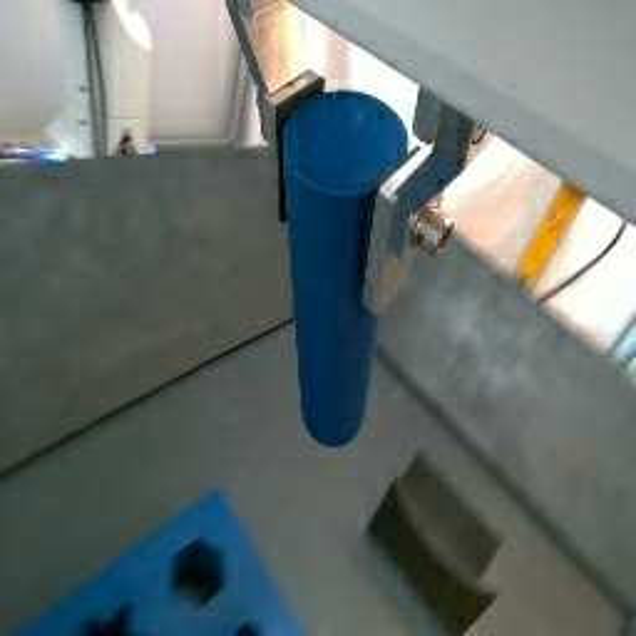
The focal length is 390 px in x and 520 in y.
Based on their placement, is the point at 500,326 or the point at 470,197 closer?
the point at 500,326

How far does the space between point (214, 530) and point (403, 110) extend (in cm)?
68.8

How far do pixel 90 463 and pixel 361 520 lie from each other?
0.294 m

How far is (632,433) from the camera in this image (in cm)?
53.5

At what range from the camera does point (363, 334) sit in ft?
0.520

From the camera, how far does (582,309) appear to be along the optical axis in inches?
25.78

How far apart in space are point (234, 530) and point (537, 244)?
589 mm

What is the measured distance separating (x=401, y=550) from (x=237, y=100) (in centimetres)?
93.5

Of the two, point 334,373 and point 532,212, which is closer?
point 334,373

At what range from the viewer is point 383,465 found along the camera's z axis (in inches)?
20.05

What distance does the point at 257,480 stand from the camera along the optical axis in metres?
0.437

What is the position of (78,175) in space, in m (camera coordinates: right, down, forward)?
(-0.244, -0.115, 0.405)

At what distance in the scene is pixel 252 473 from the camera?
17.33 inches

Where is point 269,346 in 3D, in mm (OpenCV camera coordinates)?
(-61, 29, 581)

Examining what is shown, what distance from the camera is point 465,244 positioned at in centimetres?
66.4

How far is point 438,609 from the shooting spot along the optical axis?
398mm

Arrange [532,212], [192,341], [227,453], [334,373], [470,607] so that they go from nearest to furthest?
[334,373] → [470,607] → [227,453] → [192,341] → [532,212]

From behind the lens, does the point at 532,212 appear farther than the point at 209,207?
Yes

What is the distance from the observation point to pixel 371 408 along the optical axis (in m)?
0.568

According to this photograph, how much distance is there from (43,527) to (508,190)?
0.740 meters

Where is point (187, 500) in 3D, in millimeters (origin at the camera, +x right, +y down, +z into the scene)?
(-126, 138, 396)

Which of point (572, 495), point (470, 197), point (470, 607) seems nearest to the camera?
point (470, 607)

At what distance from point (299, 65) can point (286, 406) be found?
0.418 metres
